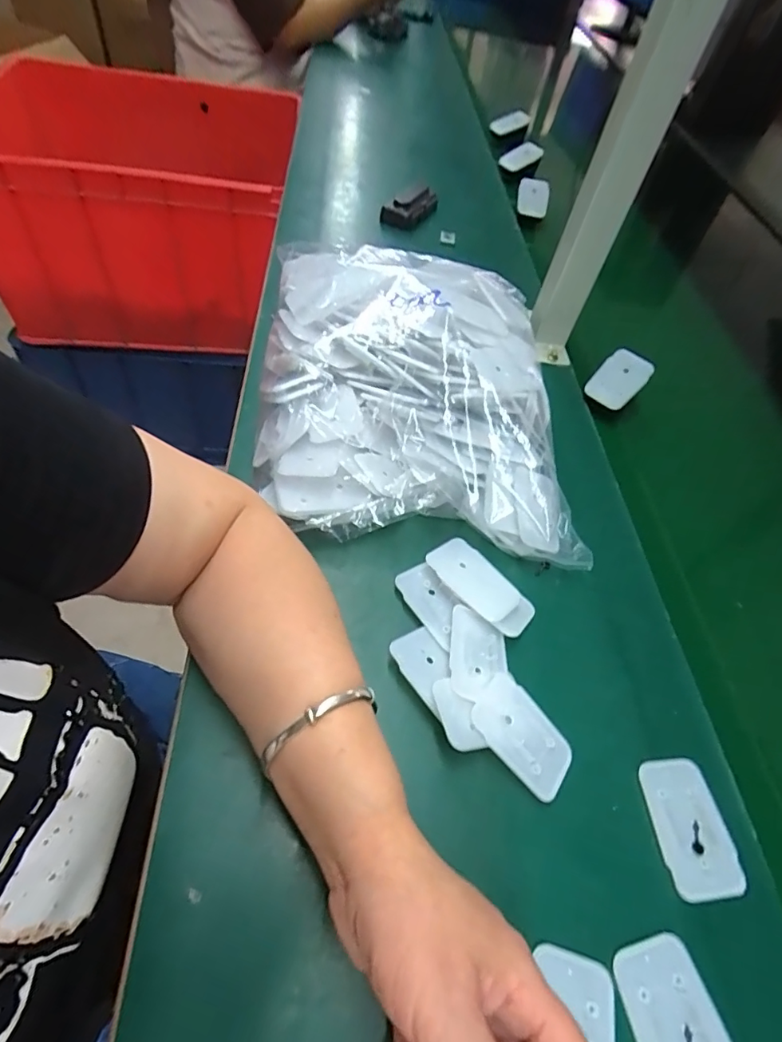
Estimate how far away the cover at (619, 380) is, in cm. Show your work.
Endpoints: (640, 356), (599, 405)
Real size ≈ 6.7 cm
Apparent size = sqrt((640 - 599)^2 + (405 - 356)^2) = 64 px
Focal length ≈ 500 px
Distance = focal length * real size / apparent size = 500 * 6.7 / 64 = 52.3 cm
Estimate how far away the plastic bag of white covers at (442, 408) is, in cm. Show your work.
Endpoints: (252, 461), (555, 461)
Real size ≈ 27.0 cm
Apparent size = 555 - 252 = 303 px
Distance = focal length * real size / apparent size = 500 * 27.0 / 303 = 44.6 cm
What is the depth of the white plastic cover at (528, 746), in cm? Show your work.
Endpoints: (482, 691), (563, 781)
Real size ≈ 7.4 cm
Apparent size = sqrt((563 - 482)^2 + (781 - 691)^2) = 121 px
Distance = focal length * real size / apparent size = 500 * 7.4 / 121 = 30.6 cm
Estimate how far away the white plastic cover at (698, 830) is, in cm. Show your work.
Endpoints: (668, 759), (716, 901)
Real size ≈ 8.9 cm
Apparent size = sqrt((716 - 668)^2 + (901 - 759)^2) = 150 px
Distance = focal length * real size / apparent size = 500 * 8.9 / 150 = 29.7 cm
